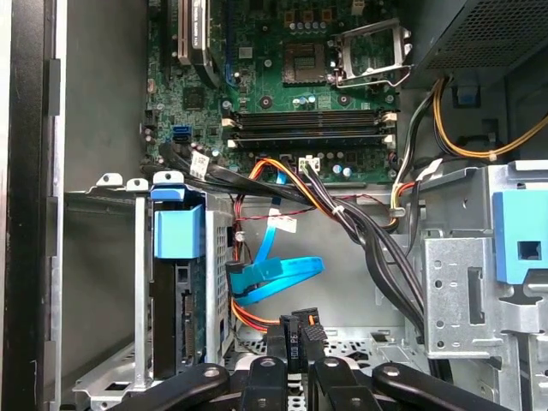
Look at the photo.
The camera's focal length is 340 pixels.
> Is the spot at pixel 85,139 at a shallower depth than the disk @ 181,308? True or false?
False.
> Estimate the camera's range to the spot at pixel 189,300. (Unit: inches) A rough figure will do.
Approximately 8 in.
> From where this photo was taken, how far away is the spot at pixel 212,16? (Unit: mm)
Approximately 273 mm.
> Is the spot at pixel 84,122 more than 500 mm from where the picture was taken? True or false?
False.
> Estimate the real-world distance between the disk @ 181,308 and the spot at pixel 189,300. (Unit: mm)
Approximately 6 mm.
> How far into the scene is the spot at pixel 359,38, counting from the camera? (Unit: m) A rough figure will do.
Approximately 0.32 m.
